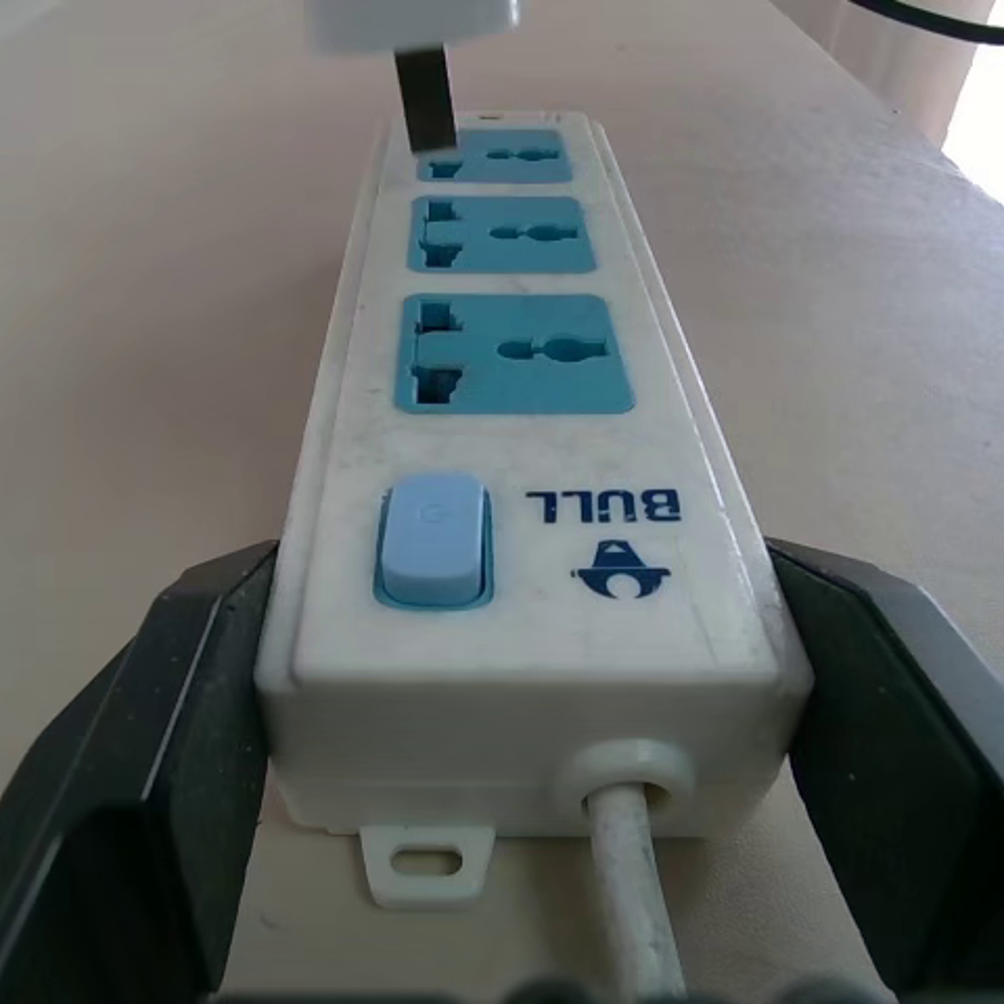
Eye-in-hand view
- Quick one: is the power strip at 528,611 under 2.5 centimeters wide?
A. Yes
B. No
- B
